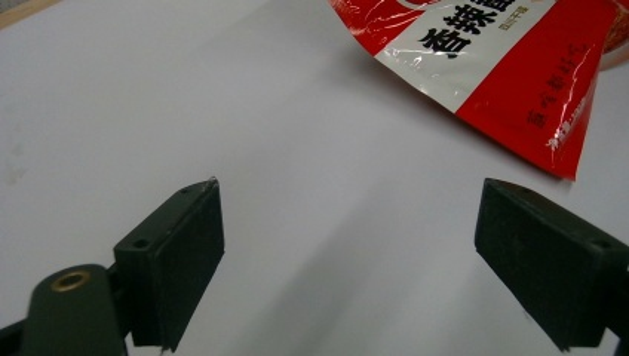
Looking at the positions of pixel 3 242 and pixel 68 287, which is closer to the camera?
pixel 68 287

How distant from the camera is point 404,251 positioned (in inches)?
6.07

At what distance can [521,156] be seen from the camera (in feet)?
0.568

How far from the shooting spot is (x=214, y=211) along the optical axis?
3.56 inches

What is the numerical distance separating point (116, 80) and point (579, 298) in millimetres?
285

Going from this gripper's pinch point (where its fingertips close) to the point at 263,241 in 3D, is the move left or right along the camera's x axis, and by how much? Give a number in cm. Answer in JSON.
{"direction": "left", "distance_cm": 3.6}

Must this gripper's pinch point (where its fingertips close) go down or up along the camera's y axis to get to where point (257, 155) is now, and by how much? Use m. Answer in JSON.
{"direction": "up", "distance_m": 0.021}

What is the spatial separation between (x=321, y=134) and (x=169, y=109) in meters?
0.108

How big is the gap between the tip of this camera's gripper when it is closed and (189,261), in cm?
5.6

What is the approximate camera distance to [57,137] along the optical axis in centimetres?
21.4

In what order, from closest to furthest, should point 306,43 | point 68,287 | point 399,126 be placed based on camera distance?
point 68,287 < point 399,126 < point 306,43

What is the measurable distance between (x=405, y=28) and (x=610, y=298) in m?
0.179

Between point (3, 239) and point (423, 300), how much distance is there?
0.223 metres

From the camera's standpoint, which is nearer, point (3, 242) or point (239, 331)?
point (239, 331)

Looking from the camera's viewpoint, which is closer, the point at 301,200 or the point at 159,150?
the point at 301,200

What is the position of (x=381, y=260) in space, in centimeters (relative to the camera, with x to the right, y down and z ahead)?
(3.2, 3.9, 15.3)

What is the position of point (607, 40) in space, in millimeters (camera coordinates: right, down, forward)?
(180, -84, 197)

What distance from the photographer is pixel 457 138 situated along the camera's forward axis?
0.187 m

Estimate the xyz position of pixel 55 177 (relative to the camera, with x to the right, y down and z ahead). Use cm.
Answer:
(-15.9, -0.1, 19.6)

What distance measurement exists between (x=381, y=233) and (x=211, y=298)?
0.286 feet

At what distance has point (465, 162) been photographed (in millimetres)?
177

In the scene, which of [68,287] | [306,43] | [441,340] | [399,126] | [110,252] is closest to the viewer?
[68,287]

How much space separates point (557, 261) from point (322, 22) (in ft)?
0.787

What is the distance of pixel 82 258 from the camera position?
16.6 cm

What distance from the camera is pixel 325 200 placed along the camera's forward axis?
17.2cm

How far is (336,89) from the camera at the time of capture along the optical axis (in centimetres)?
21.6

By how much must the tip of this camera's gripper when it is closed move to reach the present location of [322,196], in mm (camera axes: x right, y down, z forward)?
(-6, 2, 60)
